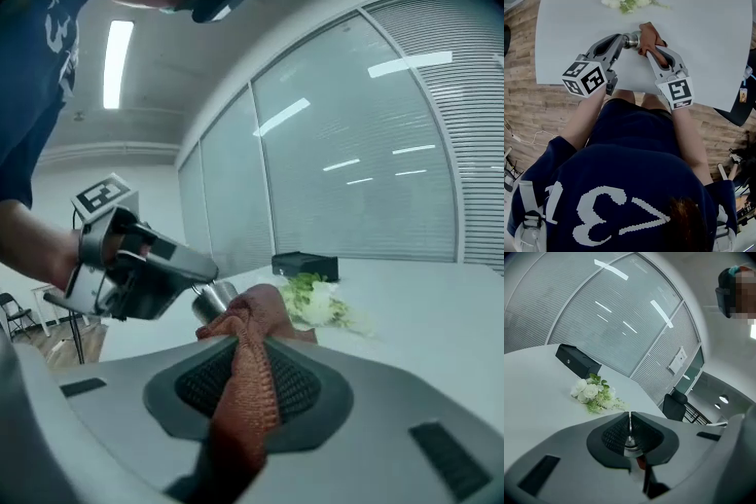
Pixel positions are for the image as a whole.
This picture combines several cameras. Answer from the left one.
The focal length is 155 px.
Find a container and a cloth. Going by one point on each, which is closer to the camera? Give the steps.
Container: pixel (215, 301), depth: about 14.9 cm
Cloth: pixel (250, 359), depth: about 9.5 cm
Compare the depths: 9.5 < 14.9
Closer to the camera: cloth
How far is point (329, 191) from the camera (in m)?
0.784
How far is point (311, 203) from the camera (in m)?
0.888
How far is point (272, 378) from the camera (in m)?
0.086
